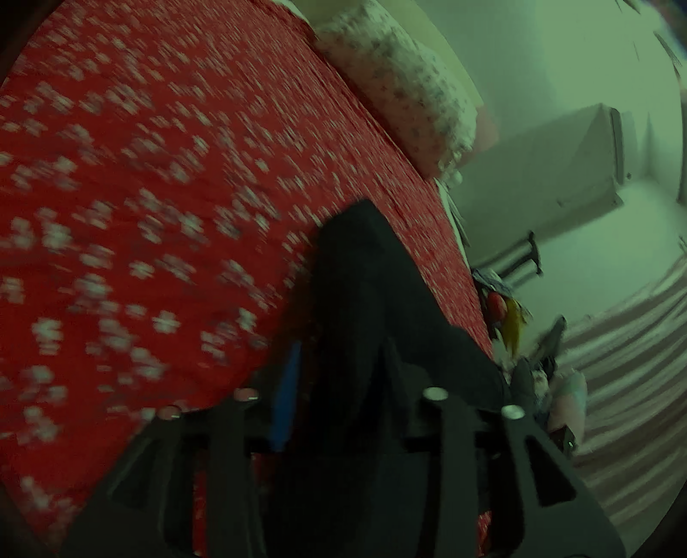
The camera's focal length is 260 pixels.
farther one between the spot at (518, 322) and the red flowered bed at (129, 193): the spot at (518, 322)
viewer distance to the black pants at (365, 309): 13.2 centimetres
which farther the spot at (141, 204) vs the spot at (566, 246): the spot at (566, 246)
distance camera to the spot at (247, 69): 24.1 centimetres
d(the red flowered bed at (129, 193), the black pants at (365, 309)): 13.8 centimetres
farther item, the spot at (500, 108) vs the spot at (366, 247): the spot at (500, 108)
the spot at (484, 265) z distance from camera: 174.0 centimetres
